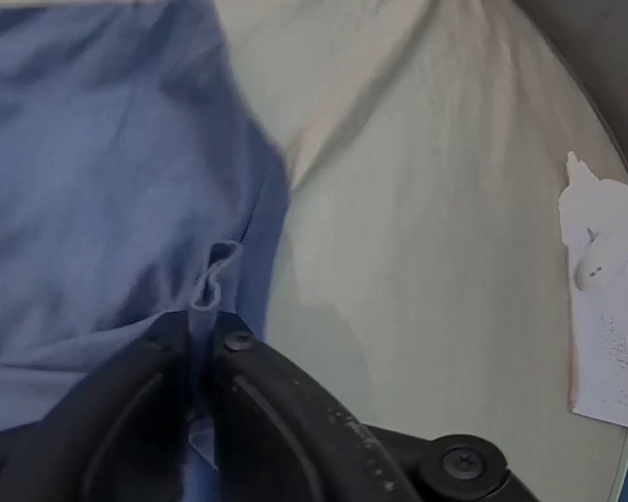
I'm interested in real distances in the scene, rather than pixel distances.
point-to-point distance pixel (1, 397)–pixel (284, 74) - 9in
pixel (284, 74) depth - 8in
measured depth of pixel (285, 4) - 9in
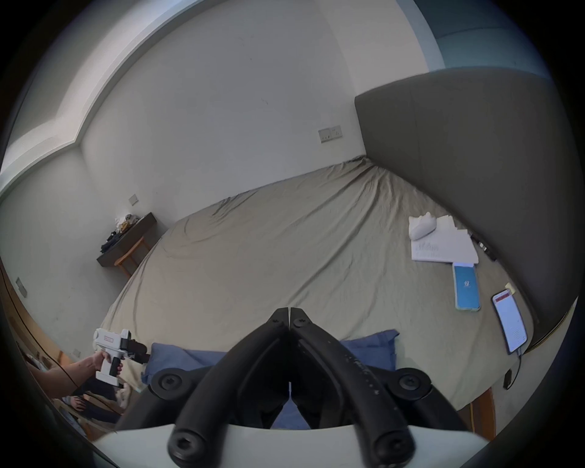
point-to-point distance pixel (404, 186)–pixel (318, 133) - 31in
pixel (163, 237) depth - 53in
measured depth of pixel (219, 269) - 26in
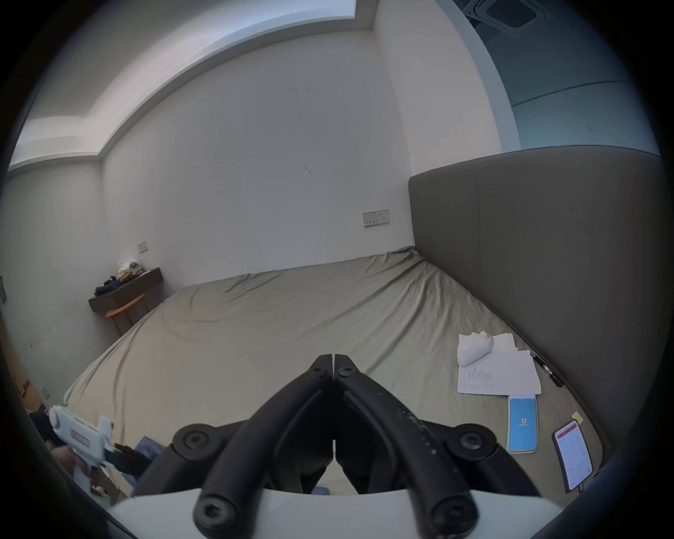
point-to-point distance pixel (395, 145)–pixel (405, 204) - 16in
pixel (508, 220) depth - 16in
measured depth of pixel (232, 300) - 41in
